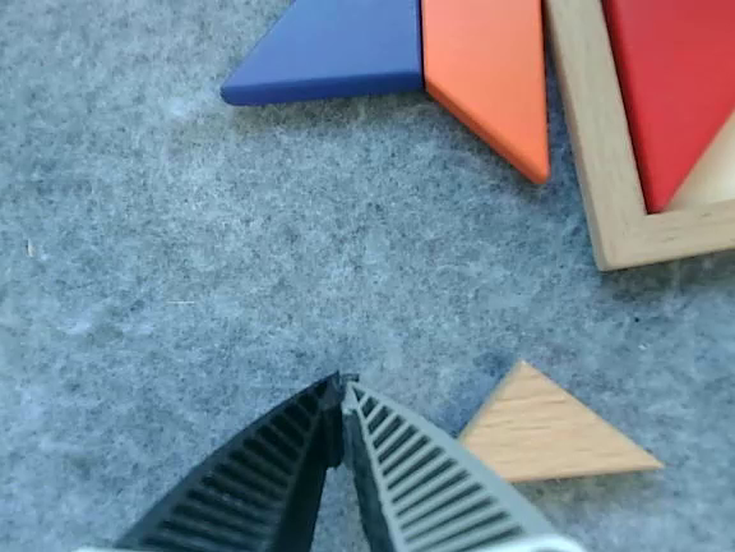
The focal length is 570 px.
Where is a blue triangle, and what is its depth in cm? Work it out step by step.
Position in the image: (329, 47)
Edge pixels: (248, 55), (420, 39)
Span in pixels = sqrt((420 - 248)^2 + (55 - 39)^2) = 173 px
Actual span ≈ 3.8 cm
Distance = focal length * actual span / span in pixels = 570 * 3.8 / 173 = 12.5 cm
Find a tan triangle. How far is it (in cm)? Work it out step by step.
Position in the image: (534, 431)
Edge pixels: (539, 479), (590, 410)
Span in pixels = sqrt((590 - 539)^2 + (479 - 410)^2) = 86 px
Actual span ≈ 1.7 cm
Distance = focal length * actual span / span in pixels = 570 * 1.7 / 86 = 11.3 cm
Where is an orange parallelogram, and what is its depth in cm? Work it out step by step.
Position in the image: (482, 44)
Edge pixels: (430, 94), (543, 88)
Span in pixels = sqrt((543 - 430)^2 + (94 - 88)^2) = 113 px
Actual span ≈ 2.3 cm
Distance = focal length * actual span / span in pixels = 570 * 2.3 / 113 = 11.6 cm
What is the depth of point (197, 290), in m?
0.134
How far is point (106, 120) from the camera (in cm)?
13.9
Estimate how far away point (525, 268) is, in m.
0.124
